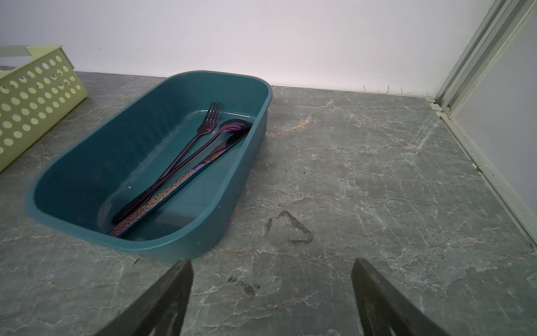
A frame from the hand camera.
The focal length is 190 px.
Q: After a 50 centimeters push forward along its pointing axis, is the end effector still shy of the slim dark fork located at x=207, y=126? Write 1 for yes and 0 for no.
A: 0
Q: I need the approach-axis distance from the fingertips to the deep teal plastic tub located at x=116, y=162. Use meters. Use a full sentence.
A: Ignoring sideways offset, the deep teal plastic tub located at x=116, y=162 is ahead of the fingertips along the gripper's pointing direction by 0.126 meters.
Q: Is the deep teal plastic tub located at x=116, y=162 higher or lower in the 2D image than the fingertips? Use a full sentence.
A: The deep teal plastic tub located at x=116, y=162 is higher in the 2D image.
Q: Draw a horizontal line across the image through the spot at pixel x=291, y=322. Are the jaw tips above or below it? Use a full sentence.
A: The jaw tips appear above the spot at pixel x=291, y=322 in the image.
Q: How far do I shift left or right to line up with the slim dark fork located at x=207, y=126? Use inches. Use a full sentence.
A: Laterally, the slim dark fork located at x=207, y=126 lies away from the gripper tips by 3.8 inches to the left.
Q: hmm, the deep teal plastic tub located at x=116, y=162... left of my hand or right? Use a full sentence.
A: The side of the gripper that the deep teal plastic tub located at x=116, y=162 is on is the left.
